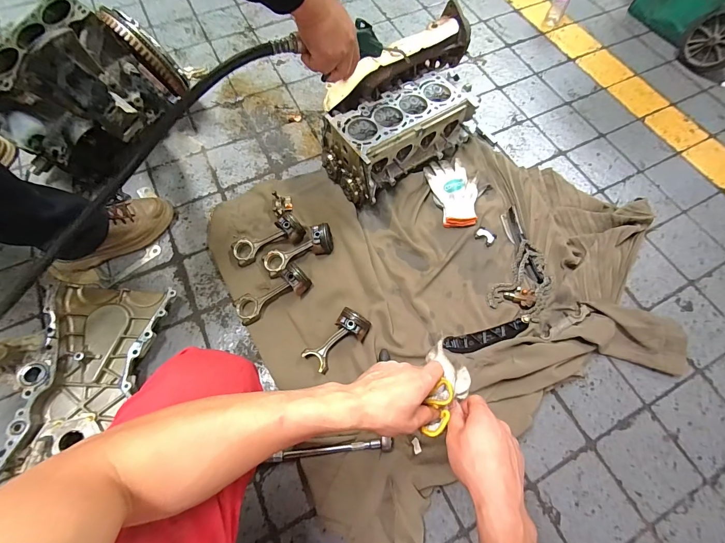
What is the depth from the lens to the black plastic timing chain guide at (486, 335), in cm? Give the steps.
Opposite edges: (443, 347), (529, 323)
Physical size parallel to the image plane ~ 20.2 cm
Size in pixels = sqrt((529 - 443)**2 + (347 - 323)**2) = 89 px
Focal length ~ 330 px
Distance = focal length * physical size / size in pixels = 330 * 20.2 / 89 = 74.9 cm
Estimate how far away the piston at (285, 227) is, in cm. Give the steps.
Opposite edges: (234, 259), (300, 223)
Physical size parallel to the image plane ~ 18.4 cm
Size in pixels = sqrt((300 - 234)**2 + (259 - 223)**2) = 75 px
Distance = focal length * physical size / size in pixels = 330 * 18.4 / 75 = 81.0 cm
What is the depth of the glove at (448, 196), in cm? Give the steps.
Opposite edges: (443, 161), (467, 227)
Physical size parallel to the image plane ~ 18.9 cm
Size in pixels = sqrt((467 - 443)**2 + (227 - 161)**2) = 70 px
Distance = focal length * physical size / size in pixels = 330 * 18.9 / 70 = 89.1 cm
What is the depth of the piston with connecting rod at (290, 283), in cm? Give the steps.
Opposite edges: (239, 318), (305, 273)
Physical size parallel to the image plane ~ 18.3 cm
Size in pixels = sqrt((305 - 239)**2 + (318 - 273)**2) = 80 px
Distance = focal length * physical size / size in pixels = 330 * 18.3 / 80 = 75.5 cm
